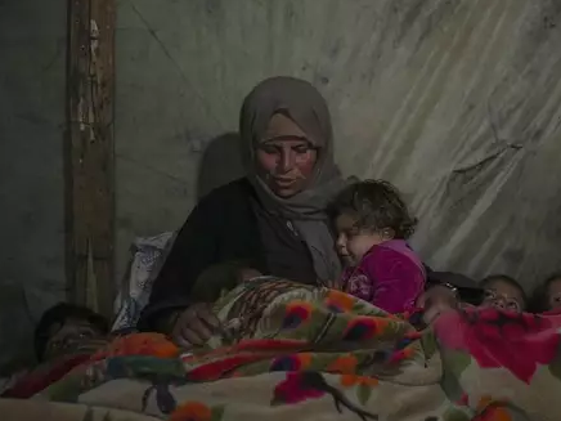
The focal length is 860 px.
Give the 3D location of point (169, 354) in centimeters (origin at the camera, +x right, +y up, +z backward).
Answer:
(-17, -22, -132)

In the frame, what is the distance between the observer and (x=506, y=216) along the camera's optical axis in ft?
7.60

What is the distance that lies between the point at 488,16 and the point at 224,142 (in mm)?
776

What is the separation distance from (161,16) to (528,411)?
1498 millimetres

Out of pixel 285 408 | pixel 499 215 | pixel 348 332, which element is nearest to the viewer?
pixel 285 408

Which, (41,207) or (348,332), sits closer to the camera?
(348,332)

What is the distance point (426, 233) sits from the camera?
2283 mm

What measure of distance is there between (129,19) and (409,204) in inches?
34.3

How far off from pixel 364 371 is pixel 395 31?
1319mm

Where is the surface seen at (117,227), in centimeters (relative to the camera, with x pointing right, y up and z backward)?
(-42, -4, -226)

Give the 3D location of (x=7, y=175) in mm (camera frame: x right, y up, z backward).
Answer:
(-689, 88, -2194)

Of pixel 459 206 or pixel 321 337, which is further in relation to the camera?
pixel 459 206

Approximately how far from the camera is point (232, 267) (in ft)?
5.94

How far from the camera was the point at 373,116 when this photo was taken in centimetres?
228

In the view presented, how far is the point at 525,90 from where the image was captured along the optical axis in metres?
2.28

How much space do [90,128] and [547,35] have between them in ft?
4.01

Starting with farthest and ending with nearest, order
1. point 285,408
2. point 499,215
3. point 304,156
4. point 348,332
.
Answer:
point 499,215, point 304,156, point 348,332, point 285,408

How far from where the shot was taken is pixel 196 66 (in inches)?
87.7

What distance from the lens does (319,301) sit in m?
1.29

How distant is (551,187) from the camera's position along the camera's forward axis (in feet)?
7.59

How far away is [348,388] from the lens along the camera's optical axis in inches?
42.1

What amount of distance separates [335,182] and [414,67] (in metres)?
0.46

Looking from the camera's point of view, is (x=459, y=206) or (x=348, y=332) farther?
(x=459, y=206)
